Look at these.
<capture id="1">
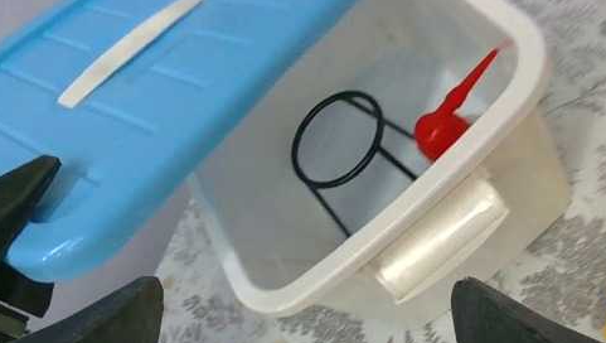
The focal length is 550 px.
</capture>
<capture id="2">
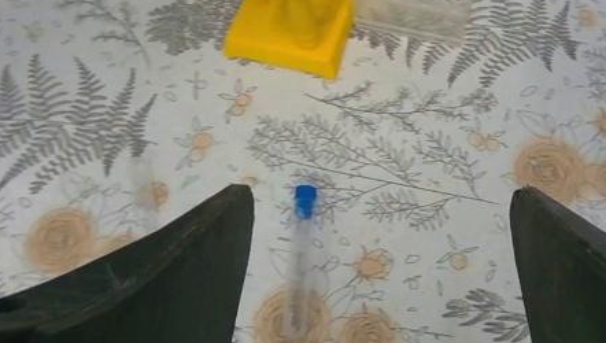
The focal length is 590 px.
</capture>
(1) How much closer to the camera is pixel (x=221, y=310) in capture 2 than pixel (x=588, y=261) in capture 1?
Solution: 258mm
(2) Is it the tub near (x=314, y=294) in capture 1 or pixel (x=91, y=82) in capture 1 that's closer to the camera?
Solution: the tub near (x=314, y=294) in capture 1
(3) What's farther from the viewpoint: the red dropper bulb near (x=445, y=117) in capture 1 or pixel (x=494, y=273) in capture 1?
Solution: pixel (x=494, y=273) in capture 1
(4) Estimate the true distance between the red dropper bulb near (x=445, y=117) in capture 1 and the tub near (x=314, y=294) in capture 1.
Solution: approximately 131mm
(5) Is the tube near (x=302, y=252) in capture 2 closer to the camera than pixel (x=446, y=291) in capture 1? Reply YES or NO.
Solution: YES
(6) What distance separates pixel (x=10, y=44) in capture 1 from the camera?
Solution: approximately 416mm
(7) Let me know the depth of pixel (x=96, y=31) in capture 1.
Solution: approximately 405mm
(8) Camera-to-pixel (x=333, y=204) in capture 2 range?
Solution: approximately 353mm
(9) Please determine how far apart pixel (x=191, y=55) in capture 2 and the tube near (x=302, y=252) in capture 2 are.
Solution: approximately 161mm
